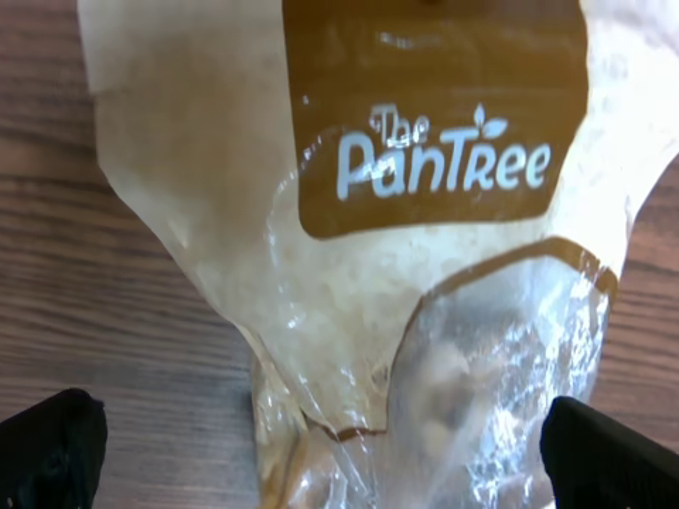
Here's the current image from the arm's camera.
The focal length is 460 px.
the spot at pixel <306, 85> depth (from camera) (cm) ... 8.4
